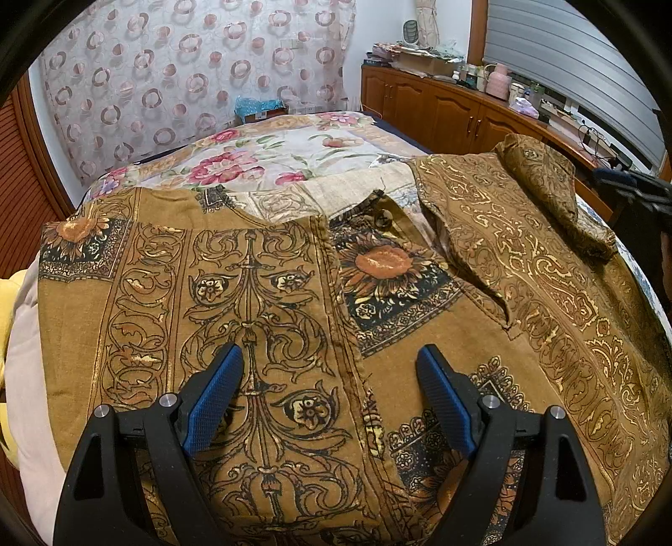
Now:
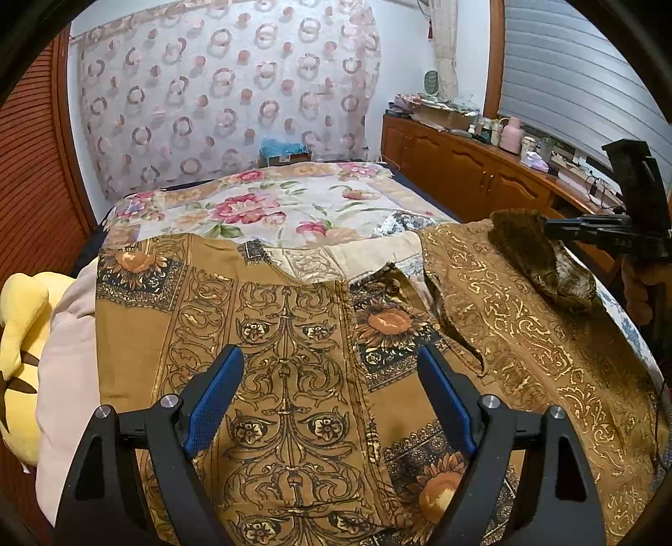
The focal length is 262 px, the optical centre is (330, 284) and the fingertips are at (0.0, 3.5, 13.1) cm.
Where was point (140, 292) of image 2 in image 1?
[79, 263]
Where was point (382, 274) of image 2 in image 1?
[369, 204]
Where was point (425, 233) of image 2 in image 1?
[416, 162]
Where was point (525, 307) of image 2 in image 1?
[541, 245]
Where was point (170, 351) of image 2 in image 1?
[109, 328]
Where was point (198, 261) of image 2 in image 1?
[147, 216]
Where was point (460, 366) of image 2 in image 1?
[479, 316]
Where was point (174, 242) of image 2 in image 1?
[120, 200]
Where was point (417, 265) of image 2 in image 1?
[411, 195]
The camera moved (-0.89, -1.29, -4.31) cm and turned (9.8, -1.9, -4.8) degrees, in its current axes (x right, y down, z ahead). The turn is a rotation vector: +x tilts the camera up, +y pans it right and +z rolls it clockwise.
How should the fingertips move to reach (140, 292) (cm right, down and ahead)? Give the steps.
In image 1: (79, 263)
Lens distortion: too large to triangulate
Estimated depth ≈ 14.9 cm
Right of the camera ≈ -13.4 cm
Down from the camera ≈ 0.6 cm
From the fingertips = (right, down, depth) - fingertips = (-13.4, 0.6, 14.9) - (0.0, 3.5, 13.1) = (-13.4, -2.9, 1.8) cm
Would closing now pinch that exact spot? no
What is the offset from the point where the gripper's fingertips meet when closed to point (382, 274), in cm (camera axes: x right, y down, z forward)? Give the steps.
In image 1: (369, 204)
Lens distortion: too large to triangulate
Estimated depth ≈ 21.4 cm
Right of the camera ≈ 4.4 cm
Down from the camera ≈ -0.8 cm
From the fingertips = (right, down, depth) - fingertips = (4.4, -0.8, 21.4) - (0.0, 3.5, 13.1) = (4.4, -4.3, 8.3) cm
Would closing now pinch that exact spot? no
